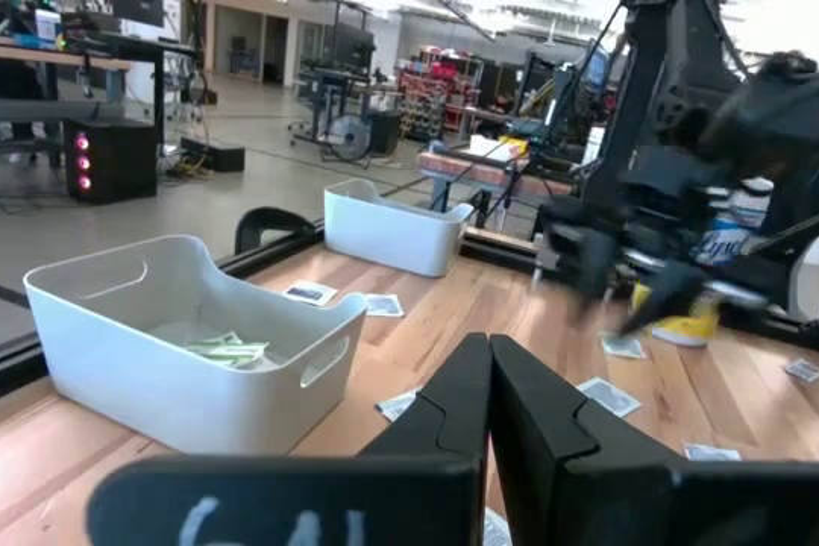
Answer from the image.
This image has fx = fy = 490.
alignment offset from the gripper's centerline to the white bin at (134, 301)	26 centimetres to the left and 9 centimetres down.
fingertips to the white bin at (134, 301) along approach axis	26 centimetres.
